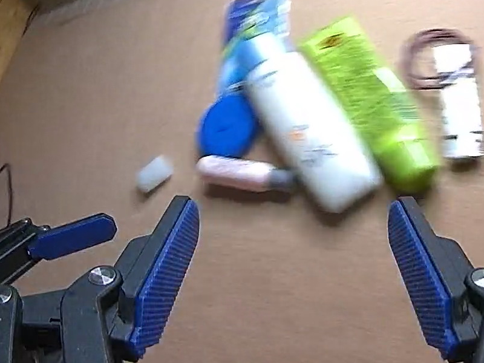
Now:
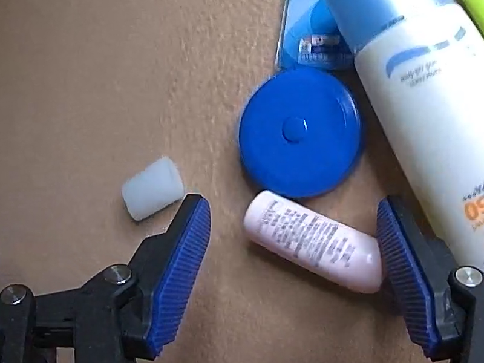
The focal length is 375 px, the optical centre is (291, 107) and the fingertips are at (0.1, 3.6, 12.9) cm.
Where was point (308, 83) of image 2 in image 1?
[230, 103]
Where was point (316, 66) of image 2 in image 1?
[234, 95]
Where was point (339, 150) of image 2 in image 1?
[245, 129]
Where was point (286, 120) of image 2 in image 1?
[218, 120]
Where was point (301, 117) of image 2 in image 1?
[226, 118]
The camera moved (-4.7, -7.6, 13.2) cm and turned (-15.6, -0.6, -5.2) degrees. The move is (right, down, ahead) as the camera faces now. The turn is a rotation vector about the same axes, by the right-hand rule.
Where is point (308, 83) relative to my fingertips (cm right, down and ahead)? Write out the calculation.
Match in image 1: (230, 103)
Lens distortion: small
Corrected for the turn = (230, 103) rotated by (15.6, 0.6, 5.2) degrees = (237, -7)
Disparity in y = -7 - 83 = -90 px
Pixels from centre = -7 - 107 = -114 px
Depth = (focal length * move down - pixels from centre * move ahead) / disparity = (375 * (-7.6) - (-114) * 13.2) / (-90) = (-2850 - (-1504.8)) / (-90) = -1345.2 / (-90) = 14.9 cm
Right of the camera = (x - centre x) * depth / focal length = (308 - 291) * 14.9 / 375 = 0.7 cm
Down from the camera = (y - centre y) * depth / focal length = (83 - 107) * 14.9 / 375 = -1.0 cm
From the fingertips = (right, down, depth) - fingertips = (0.7, -1.0, 14.9) - (0.1, 3.6, 12.9) = (0.6, -4.6, 2.0) cm
If I closed now, would that point be between the fingertips? no
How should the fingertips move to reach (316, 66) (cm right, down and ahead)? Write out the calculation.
Match in image 1: (234, 95)
Lens distortion: small
Corrected for the turn = (234, 95) rotated by (15.6, 0.6, 5.2) degrees = (242, -16)
Disparity in y = -16 - 66 = -82 px
Pixels from centre = -16 - 107 = -123 px
Depth = (focal length * move down - pixels from centre * move ahead) / disparity = (375 * (-7.6) - (-123) * 13.2) / (-82) = (-2850 - (-1623.6)) / (-82) = -1226.4 / (-82) = 15.0 cm
Right of the camera = (x - centre x) * depth / focal length = (316 - 291) * 15.0 / 375 = 1.0 cm
Down from the camera = (y - centre y) * depth / focal length = (66 - 107) * 15.0 / 375 = -1.6 cm
From the fingertips = (right, down, depth) - fingertips = (1.0, -1.6, 15.0) - (0.1, 3.6, 12.9) = (0.9, -5.2, 2.1) cm
If I closed now, would that point be between the fingertips? no
